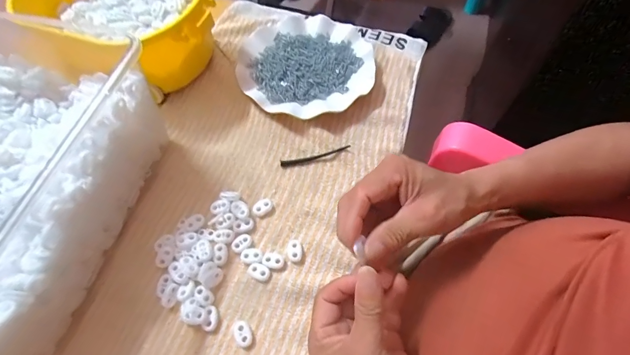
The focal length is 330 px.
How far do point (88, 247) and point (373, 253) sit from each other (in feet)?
0.86

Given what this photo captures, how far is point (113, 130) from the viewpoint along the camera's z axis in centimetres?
30.5

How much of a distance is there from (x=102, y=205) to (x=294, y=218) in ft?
0.63

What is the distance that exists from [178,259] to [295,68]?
0.926ft

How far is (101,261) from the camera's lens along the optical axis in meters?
0.33

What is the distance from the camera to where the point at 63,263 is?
0.28 meters

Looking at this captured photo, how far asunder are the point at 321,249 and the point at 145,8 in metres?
0.39

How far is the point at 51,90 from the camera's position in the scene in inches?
14.50

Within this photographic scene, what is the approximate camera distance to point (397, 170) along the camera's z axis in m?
0.27

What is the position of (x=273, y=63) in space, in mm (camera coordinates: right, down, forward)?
(-57, -156, 458)

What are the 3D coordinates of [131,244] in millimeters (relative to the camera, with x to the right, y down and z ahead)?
(-195, 71, 356)

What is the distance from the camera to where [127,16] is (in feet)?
1.44

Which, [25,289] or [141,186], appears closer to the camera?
[25,289]

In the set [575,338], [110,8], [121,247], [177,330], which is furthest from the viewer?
[110,8]

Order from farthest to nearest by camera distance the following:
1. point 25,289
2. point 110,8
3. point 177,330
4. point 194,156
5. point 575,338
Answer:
1. point 110,8
2. point 194,156
3. point 177,330
4. point 25,289
5. point 575,338

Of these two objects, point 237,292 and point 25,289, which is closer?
point 25,289

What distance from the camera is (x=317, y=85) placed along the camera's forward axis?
44.8 centimetres

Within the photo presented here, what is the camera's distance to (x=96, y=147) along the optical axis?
0.29m

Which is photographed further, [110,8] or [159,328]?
[110,8]

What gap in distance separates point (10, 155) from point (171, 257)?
0.563 feet

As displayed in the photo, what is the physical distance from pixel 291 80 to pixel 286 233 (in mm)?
205

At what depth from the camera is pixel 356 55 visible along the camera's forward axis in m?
0.47

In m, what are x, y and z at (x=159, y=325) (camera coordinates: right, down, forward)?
(-0.151, 0.143, 0.324)
